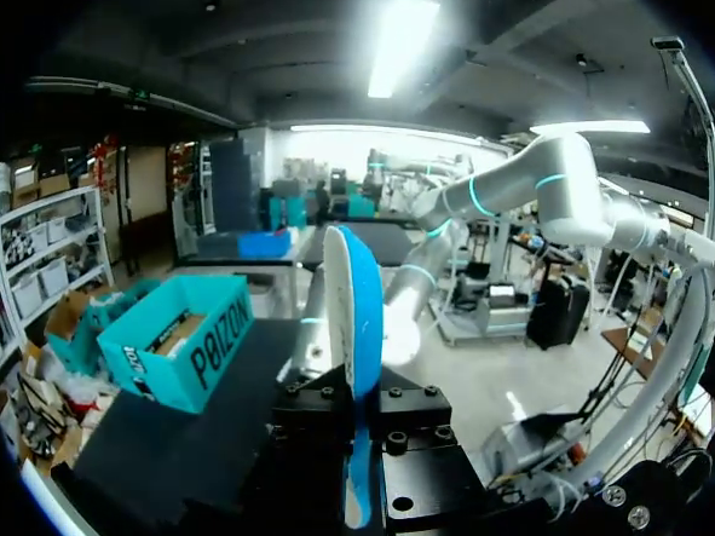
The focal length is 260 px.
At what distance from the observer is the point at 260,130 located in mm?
5288

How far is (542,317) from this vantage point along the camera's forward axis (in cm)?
173.6

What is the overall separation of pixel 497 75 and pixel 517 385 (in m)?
4.446

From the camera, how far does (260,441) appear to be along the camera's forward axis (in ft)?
1.224

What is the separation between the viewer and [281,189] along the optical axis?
1.896m

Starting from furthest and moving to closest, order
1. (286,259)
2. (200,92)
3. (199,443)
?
1. (200,92)
2. (286,259)
3. (199,443)

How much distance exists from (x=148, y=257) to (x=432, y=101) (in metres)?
5.829

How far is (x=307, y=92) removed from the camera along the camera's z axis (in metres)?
4.706

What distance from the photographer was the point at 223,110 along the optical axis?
4024mm

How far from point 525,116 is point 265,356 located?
660.5 centimetres

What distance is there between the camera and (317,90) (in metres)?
4.609

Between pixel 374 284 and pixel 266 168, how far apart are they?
642.2 centimetres

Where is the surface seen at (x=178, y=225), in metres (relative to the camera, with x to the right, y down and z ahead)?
(-2.866, -0.702, 3.329)

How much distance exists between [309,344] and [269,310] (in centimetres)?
153.9

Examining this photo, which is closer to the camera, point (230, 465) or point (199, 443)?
point (230, 465)

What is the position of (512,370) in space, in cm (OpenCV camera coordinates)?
(112.3, 74.1, 150.3)

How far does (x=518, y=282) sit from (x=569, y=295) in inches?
27.67

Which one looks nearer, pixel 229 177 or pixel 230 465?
pixel 230 465

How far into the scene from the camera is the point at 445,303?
2288mm

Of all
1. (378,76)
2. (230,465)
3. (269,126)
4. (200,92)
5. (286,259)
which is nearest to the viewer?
(230,465)

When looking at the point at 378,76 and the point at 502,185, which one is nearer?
the point at 502,185

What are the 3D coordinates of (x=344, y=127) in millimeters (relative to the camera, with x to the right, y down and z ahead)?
(-344, -3446, 5602)

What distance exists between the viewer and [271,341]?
26.73 inches
